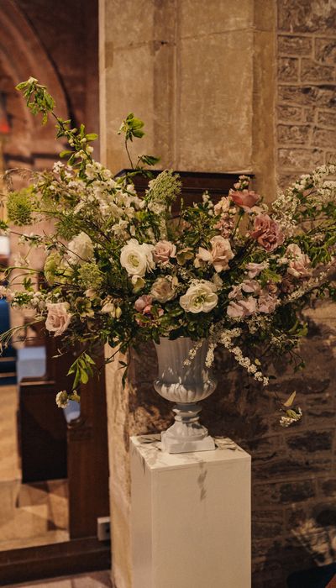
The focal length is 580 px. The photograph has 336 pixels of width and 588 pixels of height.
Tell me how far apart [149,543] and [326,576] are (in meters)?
1.00

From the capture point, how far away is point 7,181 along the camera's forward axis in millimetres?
1905

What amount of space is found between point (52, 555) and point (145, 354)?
3.99 feet

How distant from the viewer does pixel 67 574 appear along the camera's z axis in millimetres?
2854

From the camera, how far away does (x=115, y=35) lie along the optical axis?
2.51m

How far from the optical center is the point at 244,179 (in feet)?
6.38

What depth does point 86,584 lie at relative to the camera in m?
2.77

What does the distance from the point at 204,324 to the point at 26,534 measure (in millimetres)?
1902

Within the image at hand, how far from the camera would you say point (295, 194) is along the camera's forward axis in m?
2.04

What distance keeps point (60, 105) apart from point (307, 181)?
431 centimetres

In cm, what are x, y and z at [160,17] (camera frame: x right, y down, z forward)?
(-3, -121, 254)

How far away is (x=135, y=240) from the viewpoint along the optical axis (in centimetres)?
176

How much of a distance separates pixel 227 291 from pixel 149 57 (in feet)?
4.18

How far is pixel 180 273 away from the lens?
1.79 meters

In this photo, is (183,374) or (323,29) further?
(323,29)

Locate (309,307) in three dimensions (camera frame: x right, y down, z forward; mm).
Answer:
(660, 65, 2707)

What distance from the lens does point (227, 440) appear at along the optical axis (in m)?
2.23

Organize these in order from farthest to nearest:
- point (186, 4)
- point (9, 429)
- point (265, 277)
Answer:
point (9, 429), point (186, 4), point (265, 277)

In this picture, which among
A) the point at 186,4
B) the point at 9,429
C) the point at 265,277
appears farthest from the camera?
the point at 9,429

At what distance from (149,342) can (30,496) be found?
5.46 ft

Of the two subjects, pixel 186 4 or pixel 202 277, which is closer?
pixel 202 277

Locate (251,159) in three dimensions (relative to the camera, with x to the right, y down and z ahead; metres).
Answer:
(0.37, -0.60, 2.57)
